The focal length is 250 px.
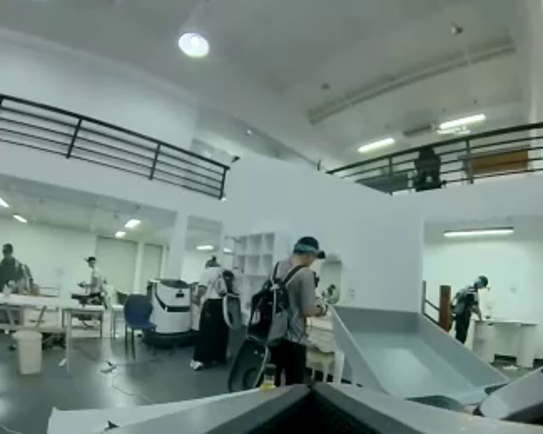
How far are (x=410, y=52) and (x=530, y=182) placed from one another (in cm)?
363.5

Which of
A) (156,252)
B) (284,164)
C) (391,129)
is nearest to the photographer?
(284,164)

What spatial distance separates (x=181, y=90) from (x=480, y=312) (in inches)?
277.58

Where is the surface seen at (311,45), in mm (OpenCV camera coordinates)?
(726, -3626, 4911)

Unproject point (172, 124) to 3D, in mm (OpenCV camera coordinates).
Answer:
(-2042, -1930, 5165)

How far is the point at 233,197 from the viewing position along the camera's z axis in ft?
16.57

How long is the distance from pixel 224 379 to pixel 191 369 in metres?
0.51

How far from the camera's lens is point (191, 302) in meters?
3.98

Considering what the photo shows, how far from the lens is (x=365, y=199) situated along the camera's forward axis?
2833 mm

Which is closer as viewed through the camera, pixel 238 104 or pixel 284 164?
pixel 284 164

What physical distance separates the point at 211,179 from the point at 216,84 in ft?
7.03

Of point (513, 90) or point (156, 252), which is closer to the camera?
point (513, 90)

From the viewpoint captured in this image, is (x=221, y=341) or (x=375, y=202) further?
(x=221, y=341)

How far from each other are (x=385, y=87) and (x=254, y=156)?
3.60 metres

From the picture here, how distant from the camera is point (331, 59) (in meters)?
5.18

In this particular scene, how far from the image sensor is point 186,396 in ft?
6.82

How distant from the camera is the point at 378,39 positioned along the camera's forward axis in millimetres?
4437

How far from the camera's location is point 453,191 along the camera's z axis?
11.109ft

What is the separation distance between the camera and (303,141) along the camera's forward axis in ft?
23.42

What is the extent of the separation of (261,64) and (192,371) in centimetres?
600.2

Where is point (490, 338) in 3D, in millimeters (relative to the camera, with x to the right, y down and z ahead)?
(3454, 1848, 2821)

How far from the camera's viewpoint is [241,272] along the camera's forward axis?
13.285 feet

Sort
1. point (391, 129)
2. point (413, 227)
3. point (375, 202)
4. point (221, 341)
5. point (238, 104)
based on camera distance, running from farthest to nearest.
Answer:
point (391, 129), point (238, 104), point (221, 341), point (375, 202), point (413, 227)
